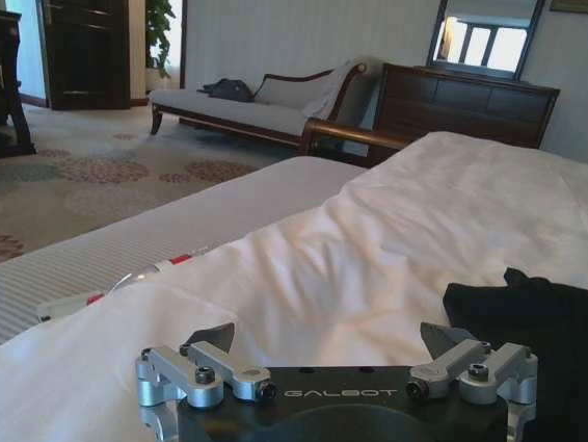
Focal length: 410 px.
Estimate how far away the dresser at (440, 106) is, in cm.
261.6
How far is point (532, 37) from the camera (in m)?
2.779
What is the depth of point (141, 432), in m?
0.196
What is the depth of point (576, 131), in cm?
285.8
